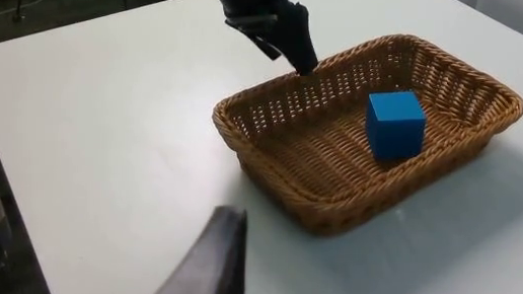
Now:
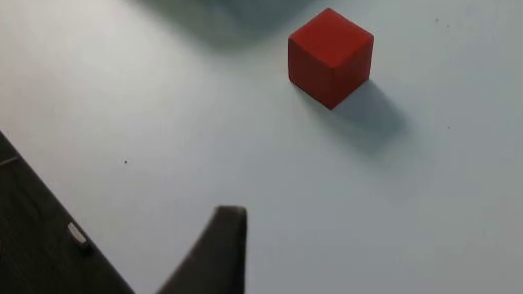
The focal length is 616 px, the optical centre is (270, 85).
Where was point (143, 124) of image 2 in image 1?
out of view
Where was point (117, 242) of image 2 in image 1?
out of view
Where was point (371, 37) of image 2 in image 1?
out of view
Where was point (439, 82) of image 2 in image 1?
out of view
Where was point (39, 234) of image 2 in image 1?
out of view
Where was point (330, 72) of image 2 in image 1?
out of view
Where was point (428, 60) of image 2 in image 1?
out of view
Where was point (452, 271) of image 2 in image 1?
out of view
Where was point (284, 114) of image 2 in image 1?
out of view
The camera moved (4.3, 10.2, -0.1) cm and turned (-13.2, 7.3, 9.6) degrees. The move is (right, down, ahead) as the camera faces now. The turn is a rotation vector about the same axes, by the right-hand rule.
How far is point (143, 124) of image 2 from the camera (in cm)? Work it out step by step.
Same point in image 1: out of view, so can't triangulate
Depth by eye ≈ 49.7 cm
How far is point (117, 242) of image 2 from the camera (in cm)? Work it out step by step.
Same point in image 1: out of view, so can't triangulate
Depth by eye ≈ 42.9 cm
